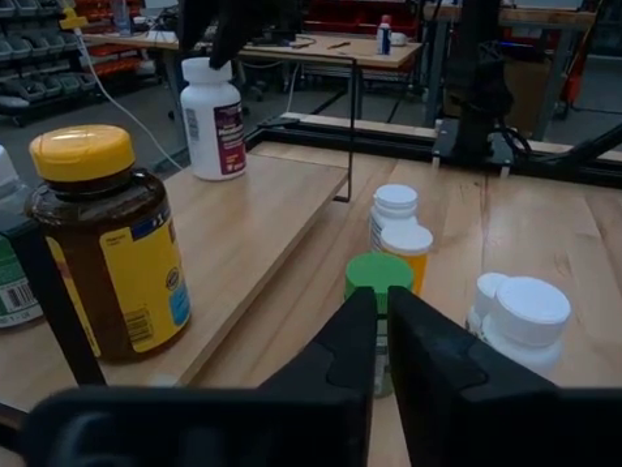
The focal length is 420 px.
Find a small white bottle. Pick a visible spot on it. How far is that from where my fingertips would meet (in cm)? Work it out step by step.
Where the fingertips would meet: at (387, 310), depth ≈ 11.0 cm
Small white bottle: at (210, 97), depth ≈ 44.6 cm
Ahead = object depth - fingertip depth = 44.6 - 11.0 = 33.6 cm
Right of the fingertips ≈ -15.6 cm
Down from the fingertips ≈ -16.6 cm
Straight-line distance = √(ahead² + right² + down²) = √(33.6² + (-15.6)² + (-16.6)²) = 40.6 cm
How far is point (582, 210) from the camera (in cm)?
57.1
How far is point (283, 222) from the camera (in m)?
0.43
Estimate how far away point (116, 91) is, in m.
3.66
